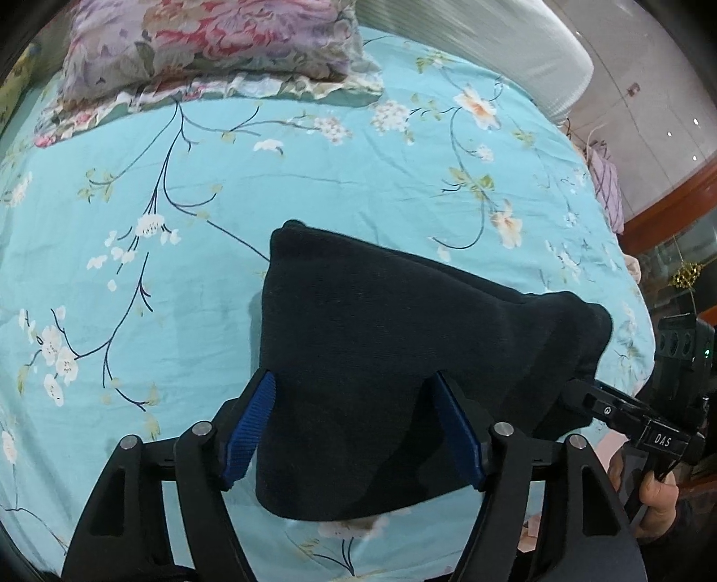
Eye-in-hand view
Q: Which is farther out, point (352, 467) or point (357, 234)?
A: Point (357, 234)
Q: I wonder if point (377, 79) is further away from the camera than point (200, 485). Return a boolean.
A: True
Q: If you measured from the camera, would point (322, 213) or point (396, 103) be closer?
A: Point (322, 213)
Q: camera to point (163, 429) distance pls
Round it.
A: 0.13 meters
